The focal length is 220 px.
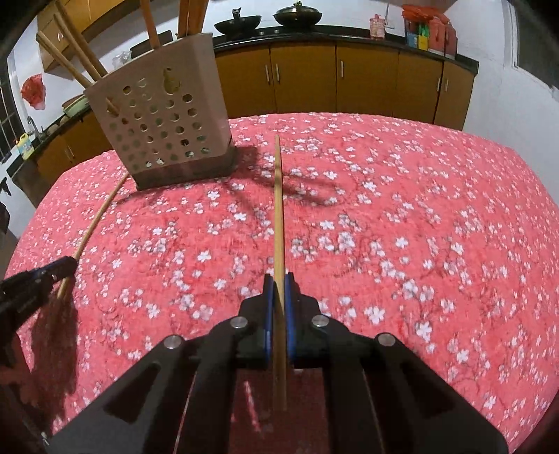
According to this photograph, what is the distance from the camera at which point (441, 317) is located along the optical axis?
100mm

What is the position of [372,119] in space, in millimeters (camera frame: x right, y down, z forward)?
(146, -169, 281)

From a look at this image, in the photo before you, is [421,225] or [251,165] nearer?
[421,225]

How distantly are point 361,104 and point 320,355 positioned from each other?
57.80 inches

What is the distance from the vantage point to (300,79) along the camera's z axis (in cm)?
103.8

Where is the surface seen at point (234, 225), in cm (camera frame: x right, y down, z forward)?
(-3.4, -0.2, 16.6)

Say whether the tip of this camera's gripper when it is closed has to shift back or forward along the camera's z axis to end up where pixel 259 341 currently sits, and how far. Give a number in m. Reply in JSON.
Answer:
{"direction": "back", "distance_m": 0.062}

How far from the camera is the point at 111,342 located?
0.349ft

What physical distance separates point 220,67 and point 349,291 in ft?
4.358

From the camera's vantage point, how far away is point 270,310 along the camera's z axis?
8.4 cm

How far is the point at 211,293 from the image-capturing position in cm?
13.2

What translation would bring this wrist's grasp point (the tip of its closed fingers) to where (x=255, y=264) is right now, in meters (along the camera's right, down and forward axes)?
(-0.017, -0.012, 0.013)

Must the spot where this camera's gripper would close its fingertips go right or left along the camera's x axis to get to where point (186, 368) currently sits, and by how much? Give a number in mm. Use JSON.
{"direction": "left", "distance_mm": 32}

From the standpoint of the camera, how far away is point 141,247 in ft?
0.527

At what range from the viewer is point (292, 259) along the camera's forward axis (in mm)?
143

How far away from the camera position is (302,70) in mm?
993

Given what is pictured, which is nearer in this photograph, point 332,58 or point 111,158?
point 111,158

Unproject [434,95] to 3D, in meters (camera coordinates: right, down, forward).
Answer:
(1.102, -0.940, 0.995)

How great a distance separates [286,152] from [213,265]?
0.148m

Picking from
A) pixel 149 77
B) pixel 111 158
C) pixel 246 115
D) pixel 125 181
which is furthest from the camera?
pixel 246 115

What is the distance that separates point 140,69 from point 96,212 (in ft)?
0.639

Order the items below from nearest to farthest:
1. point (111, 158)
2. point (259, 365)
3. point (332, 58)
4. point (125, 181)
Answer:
point (259, 365), point (125, 181), point (111, 158), point (332, 58)

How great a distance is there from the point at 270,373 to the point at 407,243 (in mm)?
129

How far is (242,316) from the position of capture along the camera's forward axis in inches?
3.13

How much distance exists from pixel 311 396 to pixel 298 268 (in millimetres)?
81

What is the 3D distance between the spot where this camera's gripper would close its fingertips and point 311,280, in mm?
20

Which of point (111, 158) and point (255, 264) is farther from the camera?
point (111, 158)
